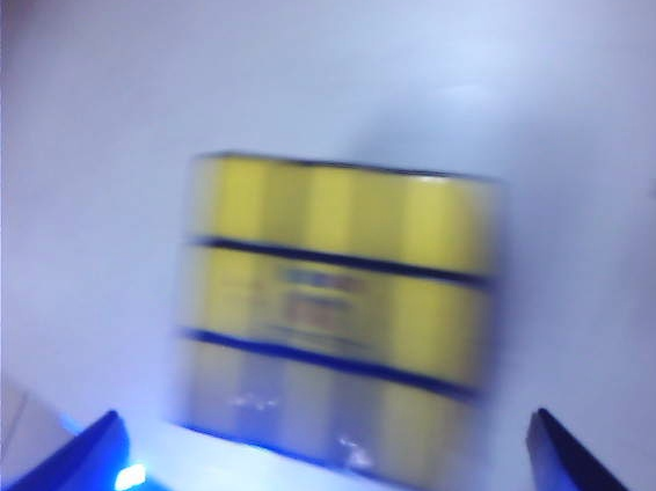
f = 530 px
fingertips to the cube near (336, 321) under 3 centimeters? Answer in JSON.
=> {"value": true}
